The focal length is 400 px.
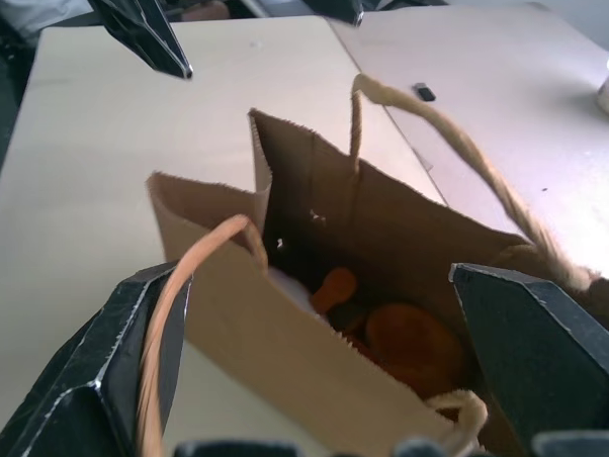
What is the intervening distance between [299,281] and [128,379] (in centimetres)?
21.6

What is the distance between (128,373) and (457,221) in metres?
0.168

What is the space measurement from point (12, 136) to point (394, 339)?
388 millimetres

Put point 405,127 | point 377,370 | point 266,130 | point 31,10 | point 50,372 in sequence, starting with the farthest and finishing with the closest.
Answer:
point 31,10, point 405,127, point 266,130, point 377,370, point 50,372

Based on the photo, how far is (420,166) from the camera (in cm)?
39.7

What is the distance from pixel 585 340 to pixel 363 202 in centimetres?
16.2

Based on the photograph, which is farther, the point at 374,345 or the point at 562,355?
the point at 374,345

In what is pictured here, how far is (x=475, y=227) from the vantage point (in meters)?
0.190

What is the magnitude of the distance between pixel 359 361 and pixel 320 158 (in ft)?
0.368

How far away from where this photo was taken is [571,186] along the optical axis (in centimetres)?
40.4

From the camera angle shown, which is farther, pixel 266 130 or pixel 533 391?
pixel 266 130

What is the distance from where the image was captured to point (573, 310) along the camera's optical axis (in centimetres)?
7.2

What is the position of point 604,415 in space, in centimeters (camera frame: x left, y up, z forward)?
(-4.6, -2.8, 6.2)

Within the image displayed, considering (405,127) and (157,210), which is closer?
(157,210)

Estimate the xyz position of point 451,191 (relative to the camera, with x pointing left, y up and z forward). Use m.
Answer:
(-0.138, 0.035, 0.378)

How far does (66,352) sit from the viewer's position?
60mm

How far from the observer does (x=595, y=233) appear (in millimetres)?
365

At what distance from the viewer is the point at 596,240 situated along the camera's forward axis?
0.359 meters

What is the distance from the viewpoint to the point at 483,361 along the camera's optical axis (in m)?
0.090

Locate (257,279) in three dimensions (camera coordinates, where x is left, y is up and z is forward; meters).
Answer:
(0.018, -0.020, 0.154)

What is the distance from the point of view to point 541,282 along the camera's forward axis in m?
0.079

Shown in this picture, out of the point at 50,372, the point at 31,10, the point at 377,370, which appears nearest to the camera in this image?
the point at 50,372
